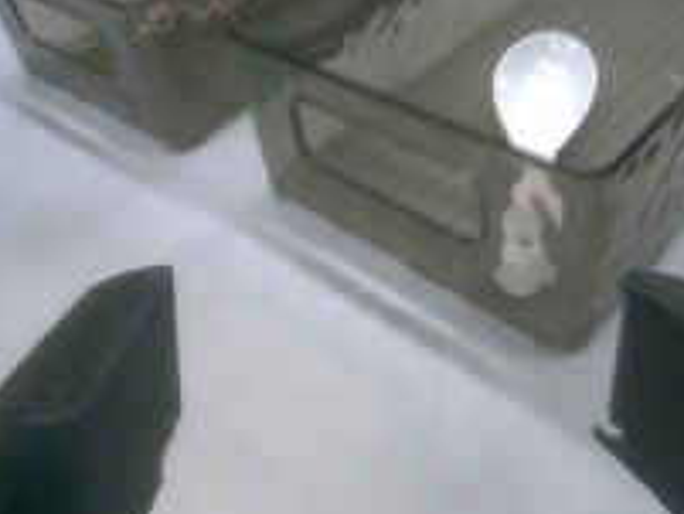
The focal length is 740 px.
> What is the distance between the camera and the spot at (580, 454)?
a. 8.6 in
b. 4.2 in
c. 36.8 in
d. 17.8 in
a
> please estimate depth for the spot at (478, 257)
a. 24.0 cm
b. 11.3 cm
a
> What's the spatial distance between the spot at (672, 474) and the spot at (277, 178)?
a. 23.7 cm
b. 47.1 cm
a
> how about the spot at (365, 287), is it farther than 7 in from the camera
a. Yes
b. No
a
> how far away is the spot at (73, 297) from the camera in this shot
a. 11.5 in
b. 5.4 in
a
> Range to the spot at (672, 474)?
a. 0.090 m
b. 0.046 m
a
